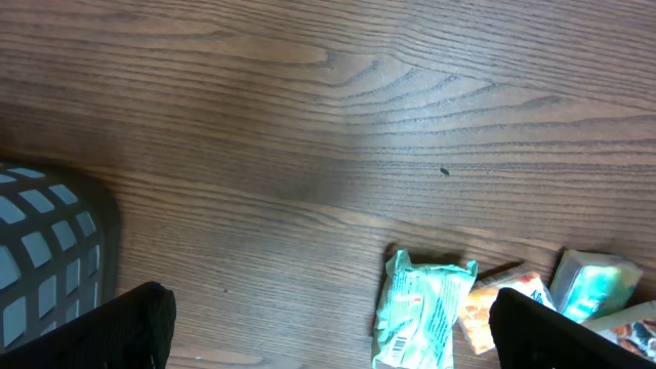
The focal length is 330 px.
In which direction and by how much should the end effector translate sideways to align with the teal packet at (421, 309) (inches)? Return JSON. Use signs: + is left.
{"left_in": -3.0}
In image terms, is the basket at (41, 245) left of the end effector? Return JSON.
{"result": true}
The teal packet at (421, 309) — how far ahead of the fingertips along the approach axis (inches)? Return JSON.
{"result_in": 5.2}
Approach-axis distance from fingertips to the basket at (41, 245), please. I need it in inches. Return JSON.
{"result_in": 3.3}
